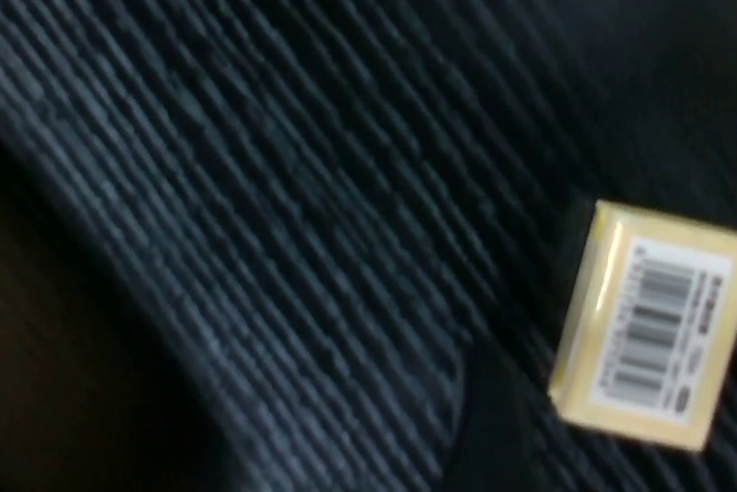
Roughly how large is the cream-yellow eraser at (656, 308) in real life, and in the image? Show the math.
True span ≈ 3.5 cm
Edge pixels: (624, 436), (680, 219)
Apparent span = √((680 − 624)² + (436 − 219)²) = 224 px
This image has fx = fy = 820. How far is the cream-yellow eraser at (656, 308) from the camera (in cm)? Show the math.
Depth = focal length × true span ÷ apparent span = 820 × 3.5 ÷ 224 = 12.8 cm
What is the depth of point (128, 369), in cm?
13.9
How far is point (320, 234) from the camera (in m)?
0.135
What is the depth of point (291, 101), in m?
0.132
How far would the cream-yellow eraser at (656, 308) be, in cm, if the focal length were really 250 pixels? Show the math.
Depth = focal length × true span ÷ apparent span = 250 × 3.5 ÷ 224 = 3.9 cm
